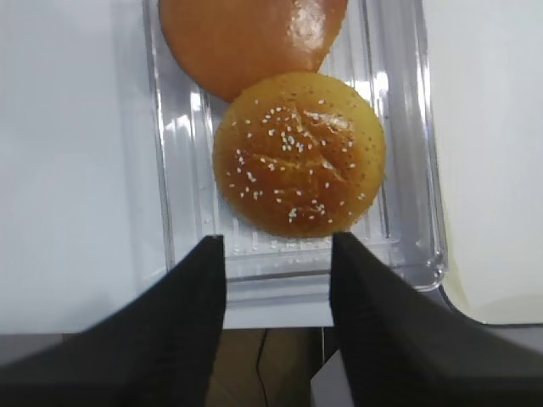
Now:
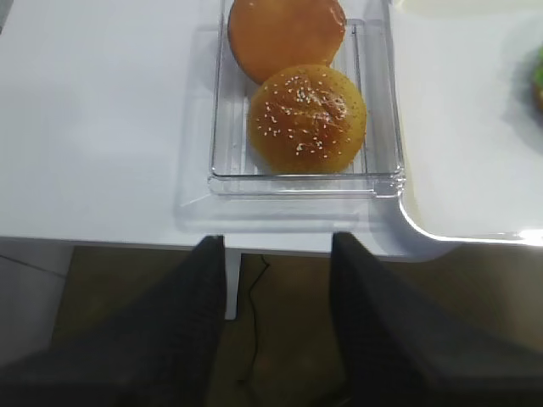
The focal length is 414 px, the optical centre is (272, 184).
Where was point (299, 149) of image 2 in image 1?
[292, 216]
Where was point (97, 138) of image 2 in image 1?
[12, 189]
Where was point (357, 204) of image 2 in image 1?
hidden
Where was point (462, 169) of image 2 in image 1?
[517, 199]
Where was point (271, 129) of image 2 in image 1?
[249, 189]
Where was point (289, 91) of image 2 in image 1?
[270, 133]
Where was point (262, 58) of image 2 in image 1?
[222, 69]
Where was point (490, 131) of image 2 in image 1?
out of view
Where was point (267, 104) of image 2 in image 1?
[239, 153]
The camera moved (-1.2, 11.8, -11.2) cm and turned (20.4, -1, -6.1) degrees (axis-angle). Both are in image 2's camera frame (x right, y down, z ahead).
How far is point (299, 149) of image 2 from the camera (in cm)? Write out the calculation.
Same point in image 1: (292, 216)
Lens distortion: small
Corrected for the turn = (292, 216) rotated by (-20.4, 1, 6.1) degrees = (289, 378)
Shift in y = 378 - 149 = 229 px
Pixels from centre = 378 - 184 = 194 px
Depth = (focal length * move down - pixels from centre * move ahead) / shift = (414 * 11.8 - 194 * (-11.2)) / 229 = (4885.2 - (-2172.8)) / 229 = 7058 / 229 = 30.8 cm
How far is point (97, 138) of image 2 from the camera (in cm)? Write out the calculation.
Same point in image 1: (12, 189)
Lens distortion: small
Corrected for the turn = (12, 189) rotated by (-20.4, 1, 6.1) degrees = (0, 313)
Shift in y = 313 - 138 = 175 px
Pixels from centre = 313 - 184 = 129 px
Depth = (focal length * move down - pixels from centre * move ahead) / shift = (414 * 11.8 - 129 * (-11.2)) / 175 = (4885.2 - (-1444.8)) / 175 = 6330 / 175 = 36.2 cm
